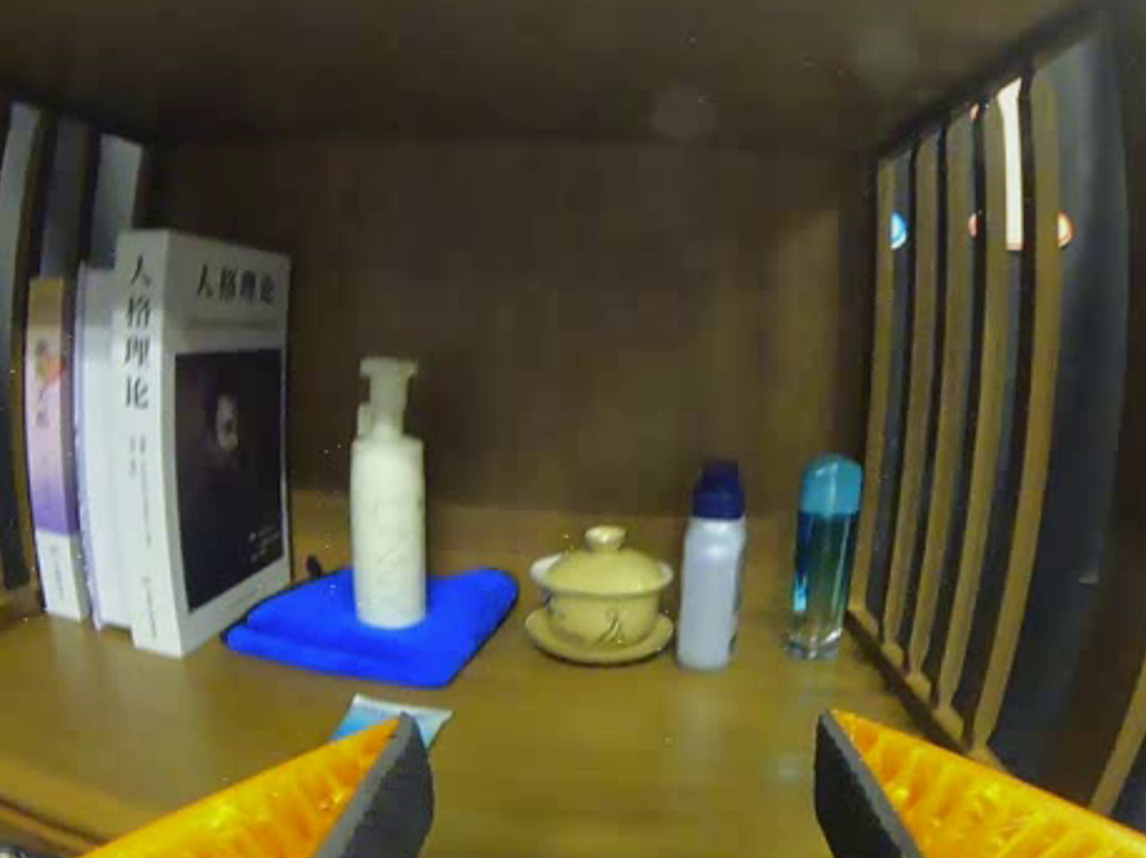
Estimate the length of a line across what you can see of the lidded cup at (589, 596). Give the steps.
Actual span: about 6.7 cm
Endpoints: (539, 596), (661, 596)
Span in the image = 661 - 539 = 122 px
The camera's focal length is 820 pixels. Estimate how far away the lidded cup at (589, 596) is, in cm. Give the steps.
Depth = focal length * actual span / span in the image = 820 * 6.7 / 122 = 45.0 cm
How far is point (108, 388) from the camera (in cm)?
38.4
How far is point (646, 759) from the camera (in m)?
0.336
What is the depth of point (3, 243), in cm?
37.6
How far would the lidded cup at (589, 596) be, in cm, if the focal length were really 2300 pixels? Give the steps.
Depth = focal length * actual span / span in the image = 2300 * 6.7 / 122 = 126.3 cm
